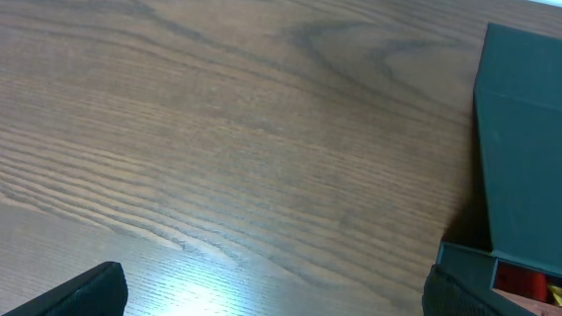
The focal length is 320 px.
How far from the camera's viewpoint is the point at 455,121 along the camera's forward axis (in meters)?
0.35

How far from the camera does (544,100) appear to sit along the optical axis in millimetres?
345

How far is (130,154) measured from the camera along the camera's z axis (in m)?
0.34

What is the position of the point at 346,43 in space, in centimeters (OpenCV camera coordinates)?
(7.1, -12.5, 35.7)

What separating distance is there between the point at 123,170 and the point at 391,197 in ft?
0.94

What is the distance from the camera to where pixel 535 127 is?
327 mm

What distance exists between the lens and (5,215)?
0.33 m

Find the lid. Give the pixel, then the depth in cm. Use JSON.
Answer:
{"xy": [531, 136], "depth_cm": 32.0}

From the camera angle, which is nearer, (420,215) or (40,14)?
(420,215)

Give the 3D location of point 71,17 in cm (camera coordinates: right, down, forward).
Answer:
(-24.0, -16.1, 36.1)

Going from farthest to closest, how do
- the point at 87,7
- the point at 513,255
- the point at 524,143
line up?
1. the point at 87,7
2. the point at 524,143
3. the point at 513,255

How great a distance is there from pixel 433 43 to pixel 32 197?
46.7 cm

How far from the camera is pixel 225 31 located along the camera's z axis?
359mm

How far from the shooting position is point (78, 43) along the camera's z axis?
0.36 meters

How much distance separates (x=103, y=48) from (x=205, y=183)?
7.61 inches

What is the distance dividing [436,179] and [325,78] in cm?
15.8

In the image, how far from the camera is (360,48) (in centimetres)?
35.6

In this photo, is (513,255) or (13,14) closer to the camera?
(513,255)
